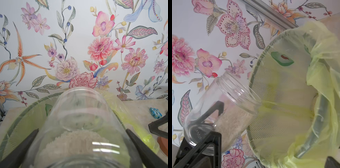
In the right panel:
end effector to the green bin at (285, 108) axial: 24 centimeters
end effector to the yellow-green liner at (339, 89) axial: 6 centimeters
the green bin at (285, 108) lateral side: right
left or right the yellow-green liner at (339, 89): right
